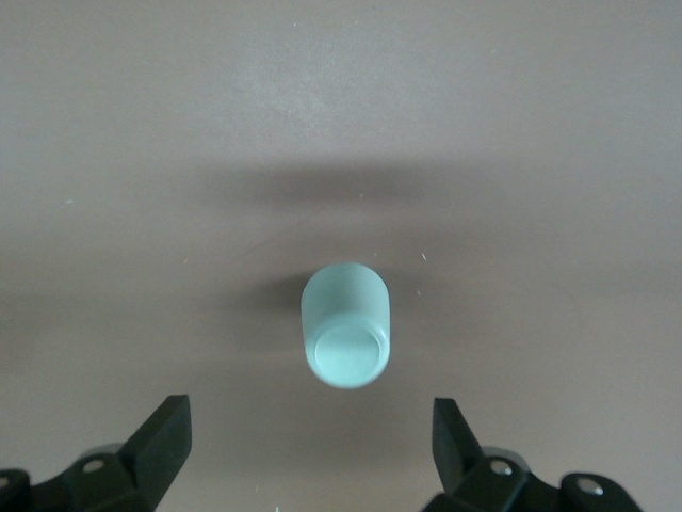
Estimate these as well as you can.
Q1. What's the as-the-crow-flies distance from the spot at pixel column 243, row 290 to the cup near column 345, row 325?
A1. That's roughly 11.8 cm.

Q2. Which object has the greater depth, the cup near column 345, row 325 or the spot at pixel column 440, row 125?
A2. The spot at pixel column 440, row 125 is the farther one.

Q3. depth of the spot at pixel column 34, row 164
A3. The camera is 31.1 cm from the spot at pixel column 34, row 164.

